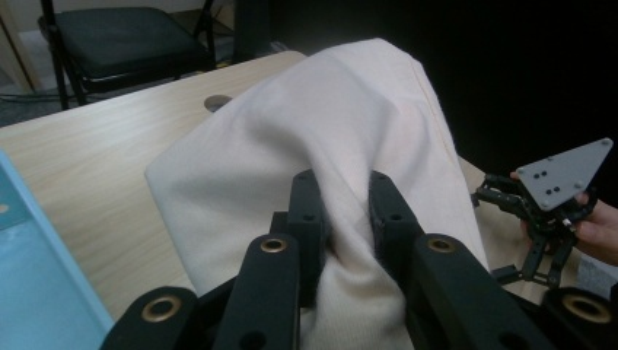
please estimate depth for the pale fabric near <343, 181>
(Unit: cm)
9.6
Estimate depth: pixel <166, 45>. (Unit: cm)
100.4
For the log: distance between the pale fabric near <343, 181> and pixel <166, 45>? (Unit: cm)
110.1
I want to know how far pixel <212, 85> is from the camera. (Unit: cm)
51.3
Which one's nearer, pixel <42, 53> or pixel <247, 143>?
pixel <247, 143>
